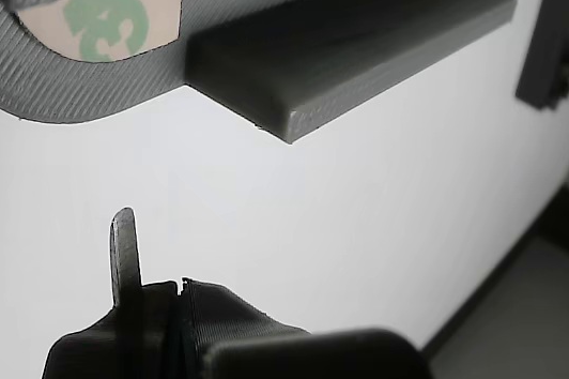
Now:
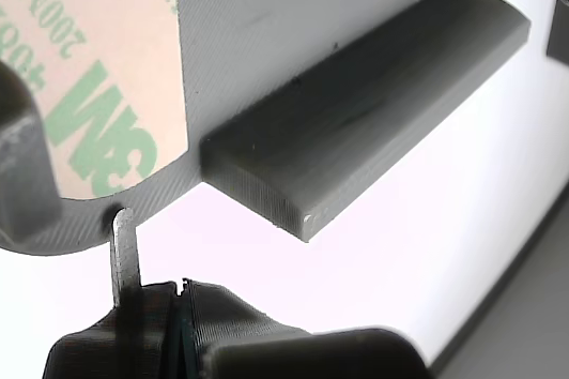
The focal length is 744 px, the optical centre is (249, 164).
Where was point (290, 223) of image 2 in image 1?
[274, 123]
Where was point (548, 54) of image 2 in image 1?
[517, 95]
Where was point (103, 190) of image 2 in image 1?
[90, 53]
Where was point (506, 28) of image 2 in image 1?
[493, 0]
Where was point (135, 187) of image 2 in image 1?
[121, 63]
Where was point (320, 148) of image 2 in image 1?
[309, 57]
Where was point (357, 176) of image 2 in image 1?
[345, 88]
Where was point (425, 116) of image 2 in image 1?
[413, 53]
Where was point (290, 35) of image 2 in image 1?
out of view
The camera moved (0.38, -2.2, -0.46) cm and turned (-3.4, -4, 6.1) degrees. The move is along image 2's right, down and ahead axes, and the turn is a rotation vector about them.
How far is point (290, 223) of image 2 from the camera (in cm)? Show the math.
Same point in image 1: (274, 123)
Lens distortion: small
Corrected for the turn = (274, 123) rotated by (3.4, 4, -6.1) degrees = (319, 73)
Parallax in y = 73 - 223 = -150 px
Pixels from centre = 73 - 164 = -91 px
Depth = (focal length * move down - pixels from centre * move ahead) / parallax = (744 * (-2.2) - (-91) * (-0.46)) / (-150) = (-1636.8 - 41.86) / (-150) = -1678.66 / (-150) = 11.2 cm
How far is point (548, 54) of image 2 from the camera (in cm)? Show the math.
Same point in image 1: (517, 95)
Lens distortion: too large to triangulate
Depth by eye: about 46.4 cm
